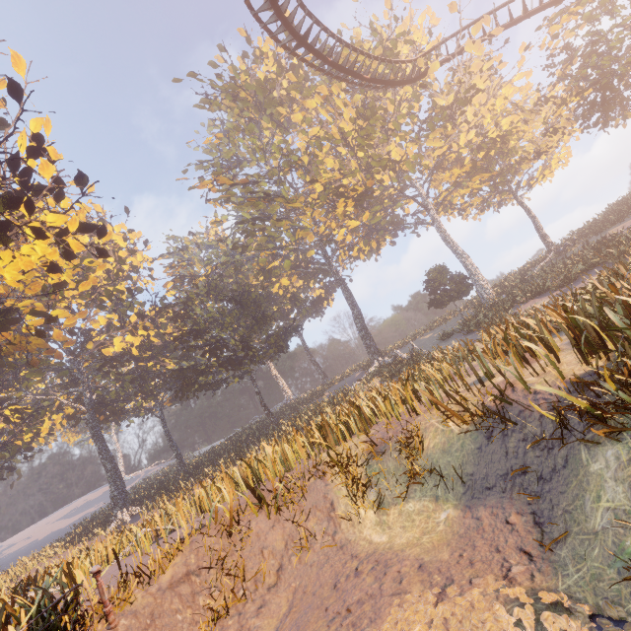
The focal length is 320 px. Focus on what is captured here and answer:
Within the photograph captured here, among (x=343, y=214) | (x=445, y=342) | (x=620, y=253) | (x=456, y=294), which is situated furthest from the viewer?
(x=343, y=214)

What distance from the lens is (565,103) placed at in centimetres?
2803

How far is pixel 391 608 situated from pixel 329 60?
2623 cm

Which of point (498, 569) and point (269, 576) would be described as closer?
point (498, 569)

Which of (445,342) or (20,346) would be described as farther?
(445,342)

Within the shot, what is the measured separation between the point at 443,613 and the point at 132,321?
3639 centimetres

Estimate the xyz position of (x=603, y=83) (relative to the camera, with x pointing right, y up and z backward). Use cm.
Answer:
(2122, 1709, -2322)

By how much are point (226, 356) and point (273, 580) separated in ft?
82.2

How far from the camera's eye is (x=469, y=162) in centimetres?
3541

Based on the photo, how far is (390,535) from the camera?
616 centimetres

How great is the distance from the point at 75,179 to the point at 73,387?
34551 mm

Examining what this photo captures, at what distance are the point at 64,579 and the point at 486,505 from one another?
10348 mm

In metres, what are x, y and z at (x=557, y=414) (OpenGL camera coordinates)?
(3.53, -1.45, -4.60)

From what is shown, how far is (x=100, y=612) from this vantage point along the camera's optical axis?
227 inches

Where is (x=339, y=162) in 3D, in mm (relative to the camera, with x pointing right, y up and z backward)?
(2251, 14290, -29406)

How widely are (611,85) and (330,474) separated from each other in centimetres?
3472

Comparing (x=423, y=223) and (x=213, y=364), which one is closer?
(x=213, y=364)

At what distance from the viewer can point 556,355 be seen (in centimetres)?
636

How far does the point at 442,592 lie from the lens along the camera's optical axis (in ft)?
13.8

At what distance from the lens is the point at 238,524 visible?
7547 mm

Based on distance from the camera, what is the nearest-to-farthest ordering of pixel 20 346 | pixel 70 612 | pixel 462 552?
pixel 462 552 → pixel 70 612 → pixel 20 346

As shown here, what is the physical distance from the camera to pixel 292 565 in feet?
21.6

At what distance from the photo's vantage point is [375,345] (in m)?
36.7
